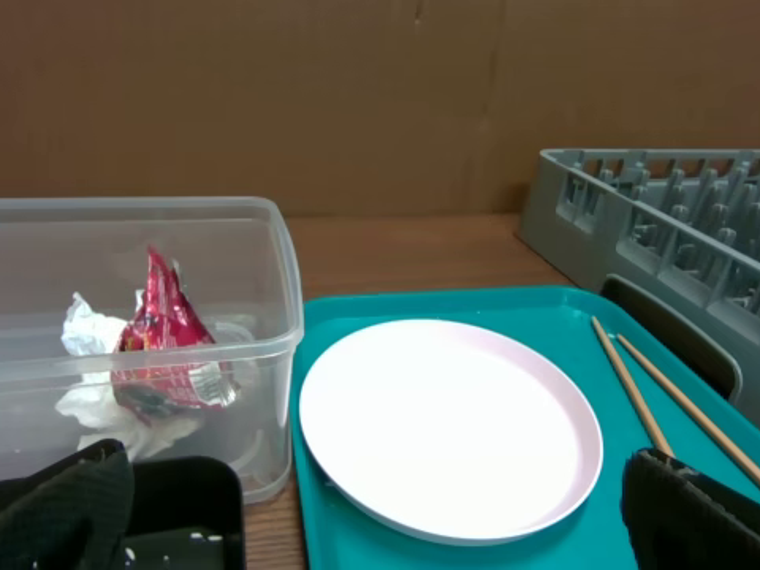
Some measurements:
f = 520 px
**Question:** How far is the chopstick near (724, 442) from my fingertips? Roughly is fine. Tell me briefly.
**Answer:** 342 mm in a straight line.

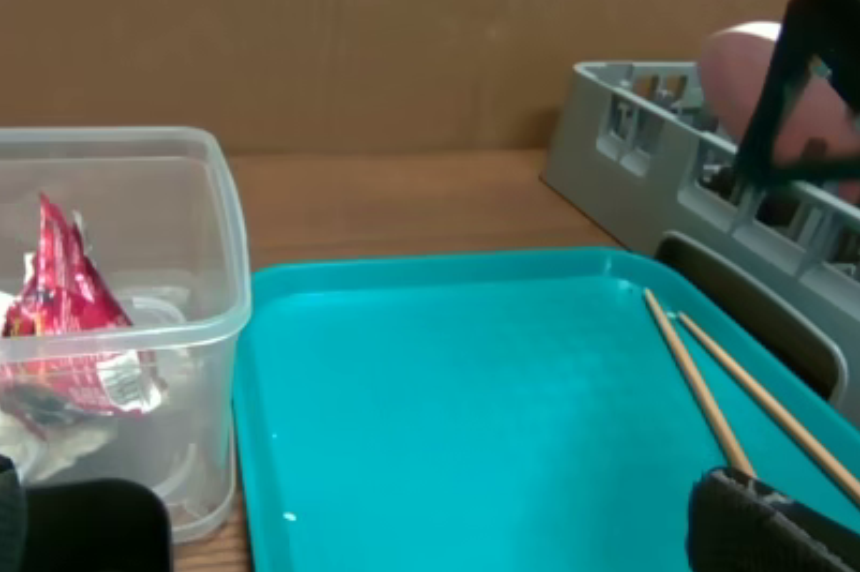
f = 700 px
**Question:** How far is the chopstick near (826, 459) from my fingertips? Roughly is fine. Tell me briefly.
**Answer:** 342 mm in a straight line.

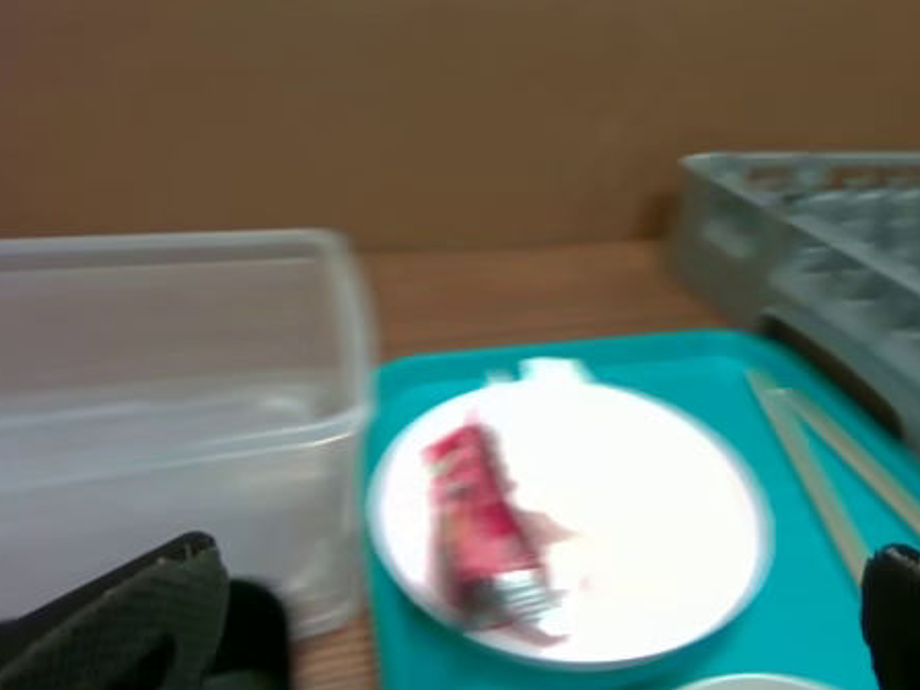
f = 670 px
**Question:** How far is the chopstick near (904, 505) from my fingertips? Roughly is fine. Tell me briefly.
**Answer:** 339 mm in a straight line.

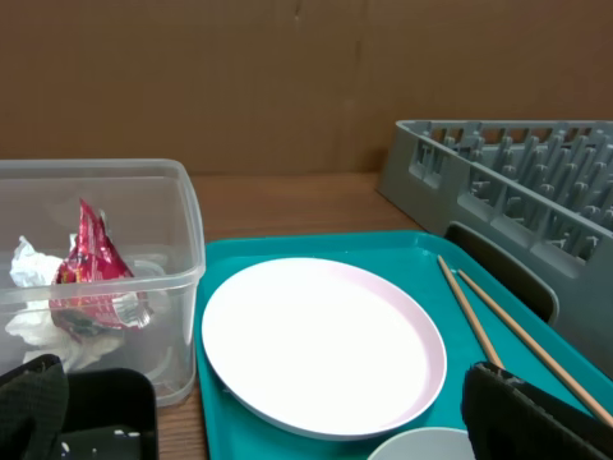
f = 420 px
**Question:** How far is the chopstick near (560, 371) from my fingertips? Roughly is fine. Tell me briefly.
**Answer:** 337 mm in a straight line.

